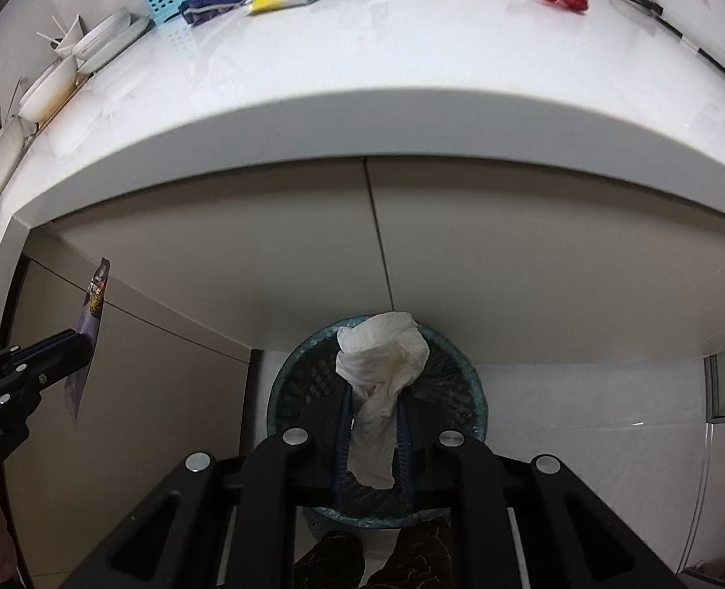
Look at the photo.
Input: For this image, determine the depth of the surface at (361, 213). Answer in cm. A rough figure will do.
Output: Approximately 22cm.
Input: Between the surface at (338, 315) and the surface at (242, 76), which is at greater depth?
Output: The surface at (338, 315).
Input: Where along the depth axis is the surface at (410, 299), counting from the camera (cm)? A rough figure will do.
Output: Approximately 36cm.
Input: Now determine: the surface at (441, 231) or the surface at (330, 348), which is farther from the camera?
Output: The surface at (330, 348).
